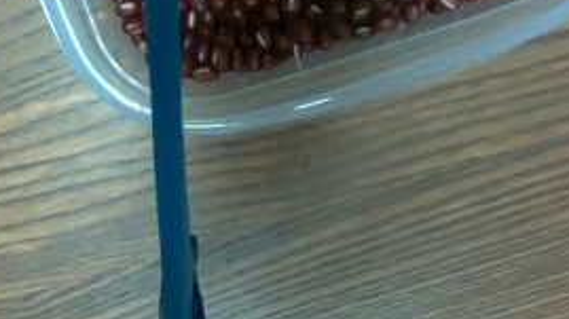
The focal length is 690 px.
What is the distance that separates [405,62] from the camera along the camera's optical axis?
0.189 meters

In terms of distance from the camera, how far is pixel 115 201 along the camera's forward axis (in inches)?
10.37

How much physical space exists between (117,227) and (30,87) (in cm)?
6.4

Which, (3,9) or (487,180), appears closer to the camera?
(3,9)

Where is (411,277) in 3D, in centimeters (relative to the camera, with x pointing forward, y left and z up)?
(28.1, -4.9, -4.7)

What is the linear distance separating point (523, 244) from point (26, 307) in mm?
199

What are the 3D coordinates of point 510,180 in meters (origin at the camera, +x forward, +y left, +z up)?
(0.275, -0.086, -0.008)

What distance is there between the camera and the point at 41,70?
0.250m

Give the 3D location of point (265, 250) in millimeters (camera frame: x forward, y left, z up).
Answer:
(273, 8, -36)

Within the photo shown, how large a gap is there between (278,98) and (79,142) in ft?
0.336

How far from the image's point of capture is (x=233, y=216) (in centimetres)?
26.9

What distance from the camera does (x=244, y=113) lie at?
0.188 m

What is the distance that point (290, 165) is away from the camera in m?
0.266

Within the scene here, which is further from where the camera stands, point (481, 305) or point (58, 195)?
point (481, 305)

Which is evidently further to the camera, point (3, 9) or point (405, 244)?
point (405, 244)

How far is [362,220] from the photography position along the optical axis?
27.4 centimetres

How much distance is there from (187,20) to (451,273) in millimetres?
149

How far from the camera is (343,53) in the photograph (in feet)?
0.700

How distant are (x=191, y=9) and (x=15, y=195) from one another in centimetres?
11.0

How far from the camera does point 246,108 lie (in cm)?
18.8

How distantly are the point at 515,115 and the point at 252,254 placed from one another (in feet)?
0.371
